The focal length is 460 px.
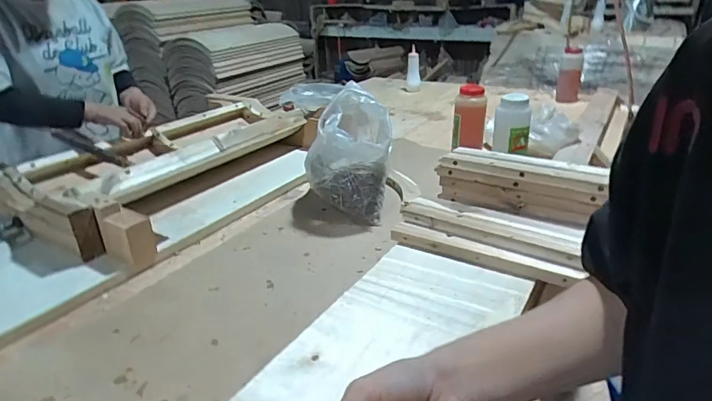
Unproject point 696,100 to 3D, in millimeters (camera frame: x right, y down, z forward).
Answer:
(153, -45, 206)

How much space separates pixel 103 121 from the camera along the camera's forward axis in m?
1.139

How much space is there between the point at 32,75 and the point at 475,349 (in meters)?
1.166

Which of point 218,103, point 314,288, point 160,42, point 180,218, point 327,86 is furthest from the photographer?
point 160,42

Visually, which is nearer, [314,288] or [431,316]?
[431,316]

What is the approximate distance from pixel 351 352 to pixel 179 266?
421mm

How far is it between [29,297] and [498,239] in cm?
76.5

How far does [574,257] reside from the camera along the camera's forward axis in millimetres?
686

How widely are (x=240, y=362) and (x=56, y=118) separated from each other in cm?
82.7

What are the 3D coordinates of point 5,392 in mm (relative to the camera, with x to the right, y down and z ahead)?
(-438, 240, 572)

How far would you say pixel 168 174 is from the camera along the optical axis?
99.3cm

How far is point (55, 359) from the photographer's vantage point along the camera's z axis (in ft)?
2.064

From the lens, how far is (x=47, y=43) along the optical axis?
108.8cm

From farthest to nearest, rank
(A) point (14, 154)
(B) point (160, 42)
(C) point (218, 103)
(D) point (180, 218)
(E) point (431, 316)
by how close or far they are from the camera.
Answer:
(B) point (160, 42) → (C) point (218, 103) → (A) point (14, 154) → (D) point (180, 218) → (E) point (431, 316)

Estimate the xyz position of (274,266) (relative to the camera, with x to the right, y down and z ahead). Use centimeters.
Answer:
(-14.9, 12.1, 83.4)

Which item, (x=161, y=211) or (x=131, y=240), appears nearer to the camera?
(x=131, y=240)

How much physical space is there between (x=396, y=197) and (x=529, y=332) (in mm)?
778

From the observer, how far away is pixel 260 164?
1215mm

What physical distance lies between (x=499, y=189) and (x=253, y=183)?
1.966ft

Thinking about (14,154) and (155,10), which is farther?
(155,10)

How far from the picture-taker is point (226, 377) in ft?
1.979

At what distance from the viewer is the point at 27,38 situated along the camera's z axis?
3.449 feet

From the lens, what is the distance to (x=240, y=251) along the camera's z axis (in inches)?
35.18
